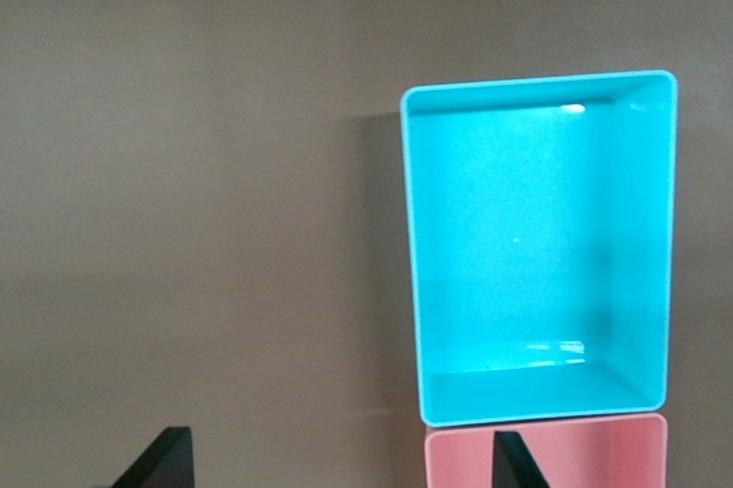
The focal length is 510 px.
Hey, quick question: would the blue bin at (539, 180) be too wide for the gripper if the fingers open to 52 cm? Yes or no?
no

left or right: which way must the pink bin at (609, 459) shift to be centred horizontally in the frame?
left

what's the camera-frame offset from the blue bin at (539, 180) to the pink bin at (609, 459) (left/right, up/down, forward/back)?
right: 10.3 cm; down: 32.6 cm; forward: 5.6 cm

